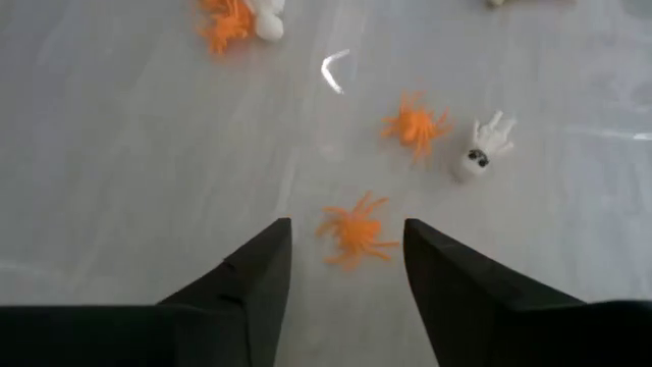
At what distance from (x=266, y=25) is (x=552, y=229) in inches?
6.13

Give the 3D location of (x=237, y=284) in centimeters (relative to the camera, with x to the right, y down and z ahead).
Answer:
(-1.7, 2.0, 6.4)

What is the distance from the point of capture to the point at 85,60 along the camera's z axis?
159mm

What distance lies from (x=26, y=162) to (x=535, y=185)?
0.717 feet

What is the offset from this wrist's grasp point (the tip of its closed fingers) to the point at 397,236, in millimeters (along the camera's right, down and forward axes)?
(19, 3, 23)

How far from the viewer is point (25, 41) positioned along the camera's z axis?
16.3 centimetres

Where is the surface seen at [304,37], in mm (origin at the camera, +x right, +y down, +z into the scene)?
(-10, -74, 168)

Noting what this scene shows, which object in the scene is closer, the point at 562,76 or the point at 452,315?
the point at 452,315

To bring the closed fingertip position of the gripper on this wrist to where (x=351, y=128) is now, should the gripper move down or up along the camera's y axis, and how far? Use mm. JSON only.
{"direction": "up", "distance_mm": 42}

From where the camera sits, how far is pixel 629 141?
0.151 metres

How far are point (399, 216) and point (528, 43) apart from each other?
0.120 metres

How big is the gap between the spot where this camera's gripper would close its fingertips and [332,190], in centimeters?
3.4

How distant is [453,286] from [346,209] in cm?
6.5

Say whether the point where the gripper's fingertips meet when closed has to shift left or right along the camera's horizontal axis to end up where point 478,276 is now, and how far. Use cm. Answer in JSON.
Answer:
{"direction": "right", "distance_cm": 2.2}

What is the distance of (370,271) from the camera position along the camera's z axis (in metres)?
0.127

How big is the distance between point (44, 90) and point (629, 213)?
0.266 meters

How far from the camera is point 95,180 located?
0.452 feet

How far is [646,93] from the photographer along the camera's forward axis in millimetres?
161

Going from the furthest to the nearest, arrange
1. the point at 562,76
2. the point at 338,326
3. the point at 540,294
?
the point at 562,76 > the point at 338,326 > the point at 540,294

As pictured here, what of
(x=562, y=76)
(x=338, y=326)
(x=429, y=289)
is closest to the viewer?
(x=429, y=289)

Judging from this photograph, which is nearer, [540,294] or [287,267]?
[540,294]

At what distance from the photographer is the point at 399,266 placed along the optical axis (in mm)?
128

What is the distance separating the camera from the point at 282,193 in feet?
0.452

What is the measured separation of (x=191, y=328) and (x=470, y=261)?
2.46 inches

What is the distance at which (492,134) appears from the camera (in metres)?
0.139

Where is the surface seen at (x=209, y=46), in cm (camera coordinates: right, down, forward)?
(-5.7, -6.7, 16.4)

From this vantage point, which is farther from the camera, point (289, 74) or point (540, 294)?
point (289, 74)
